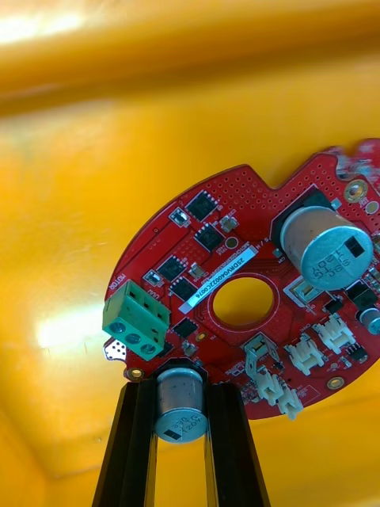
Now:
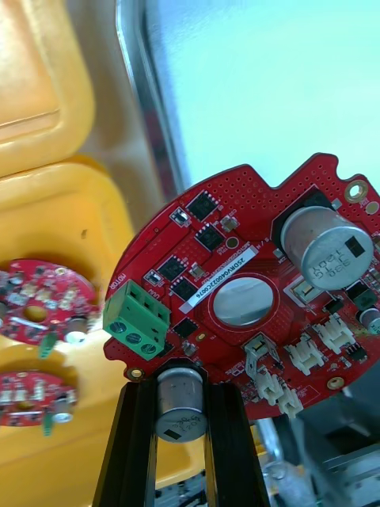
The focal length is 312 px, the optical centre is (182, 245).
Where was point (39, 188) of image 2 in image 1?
out of view
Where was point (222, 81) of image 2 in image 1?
out of view
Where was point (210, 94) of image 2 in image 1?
out of view
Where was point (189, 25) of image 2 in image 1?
out of view
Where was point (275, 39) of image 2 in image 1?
out of view
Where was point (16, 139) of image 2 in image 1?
out of view
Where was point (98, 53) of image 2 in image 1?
out of view
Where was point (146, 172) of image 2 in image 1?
out of view
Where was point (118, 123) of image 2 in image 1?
out of view
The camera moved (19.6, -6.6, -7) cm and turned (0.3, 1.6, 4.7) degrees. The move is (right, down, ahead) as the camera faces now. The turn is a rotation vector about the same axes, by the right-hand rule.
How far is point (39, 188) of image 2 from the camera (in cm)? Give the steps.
In image 1: out of view, so can't triangulate
Depth ≈ 20.3 cm
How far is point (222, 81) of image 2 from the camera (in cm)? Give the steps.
In image 1: out of view, so can't triangulate
Depth ≈ 20.6 cm
